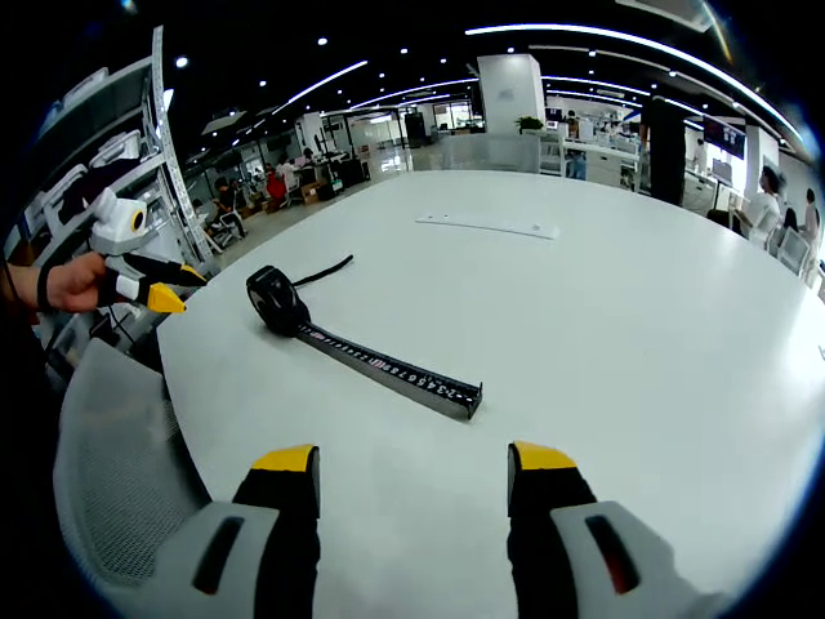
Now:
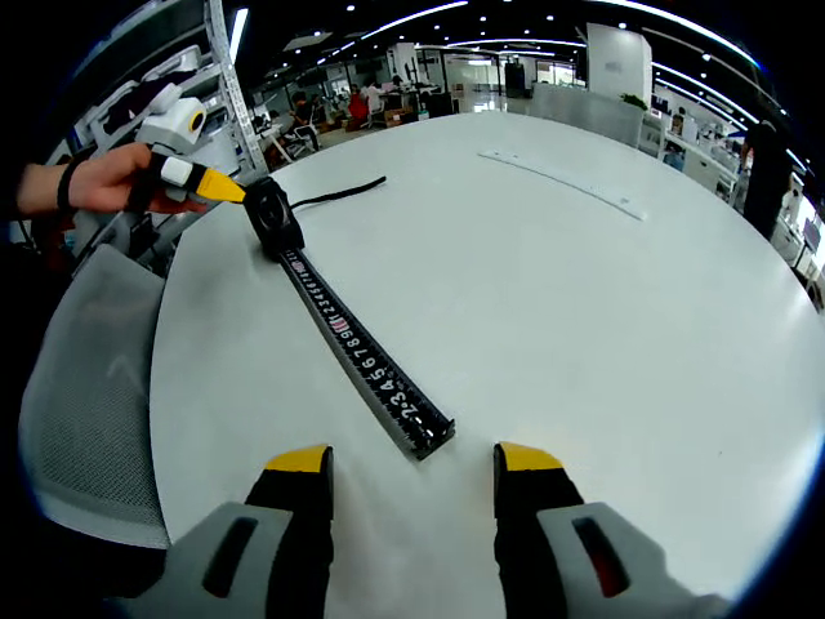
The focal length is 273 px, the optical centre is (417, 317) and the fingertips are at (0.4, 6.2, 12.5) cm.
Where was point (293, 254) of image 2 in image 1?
[306, 327]
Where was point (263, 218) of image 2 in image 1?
[277, 300]
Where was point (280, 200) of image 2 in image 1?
[288, 283]
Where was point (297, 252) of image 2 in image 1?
[308, 325]
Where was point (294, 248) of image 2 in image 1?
[304, 322]
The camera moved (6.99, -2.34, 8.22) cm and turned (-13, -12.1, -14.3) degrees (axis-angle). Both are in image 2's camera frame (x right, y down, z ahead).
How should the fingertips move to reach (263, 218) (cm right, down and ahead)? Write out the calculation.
Match in image 1: (277, 300)
Lens distortion: too large to triangulate
Depth by eye ≈ 23.7 cm
Right of the camera ≈ -16.0 cm
Down from the camera ≈ -10.3 cm
From the fingertips = (right, down, depth) - fingertips = (-16.0, -10.3, 23.7) - (0.4, 6.2, 12.5) = (-16.4, -16.5, 11.2) cm
Between the fingers? no
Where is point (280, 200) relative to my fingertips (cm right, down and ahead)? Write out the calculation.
Match in image 1: (288, 283)
Lens distortion: too large to triangulate
Depth by eye ≈ 23.8 cm
Right of the camera ≈ -14.2 cm
Down from the camera ≈ -12.2 cm
From the fingertips = (right, down, depth) - fingertips = (-14.2, -12.2, 23.8) - (0.4, 6.2, 12.5) = (-14.6, -18.4, 11.3) cm
Between the fingers? no
